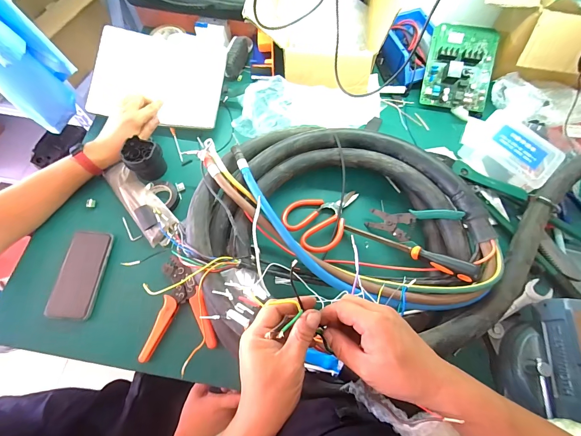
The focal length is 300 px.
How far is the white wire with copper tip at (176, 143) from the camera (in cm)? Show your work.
Edge pixels: (171, 127), (183, 162)
Actual size parallel to the image plane ≈ 8.5 cm
Size in the image = √((183 - 171)² + (162 - 127)²) = 37 px
Distance = focal length × actual size / size in the image = 300 × 8.5 / 37 = 68.9 cm
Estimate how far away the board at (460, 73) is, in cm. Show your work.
Edge pixels: (467, 25), (450, 108)
Actual size parallel to the image plane ≈ 20.1 cm
Size in the image = √((467 - 450)² + (108 - 25)²) = 85 px
Distance = focal length × actual size / size in the image = 300 × 20.1 / 85 = 70.9 cm
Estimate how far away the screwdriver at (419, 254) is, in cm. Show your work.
Edge pixels: (345, 225), (478, 278)
Actual size parallel to the image plane ≈ 25.5 cm
Size in the image = √((478 - 345)² + (278 - 225)²) = 143 px
Distance = focal length × actual size / size in the image = 300 × 25.5 / 143 = 53.5 cm
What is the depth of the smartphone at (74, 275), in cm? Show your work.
Edge pixels: (94, 232), (65, 318)
Actual size parallel to the image plane ≈ 17.0 cm
Size in the image = √((94 - 65)² + (318 - 232)²) = 91 px
Distance = focal length × actual size / size in the image = 300 × 17.0 / 91 = 56.0 cm
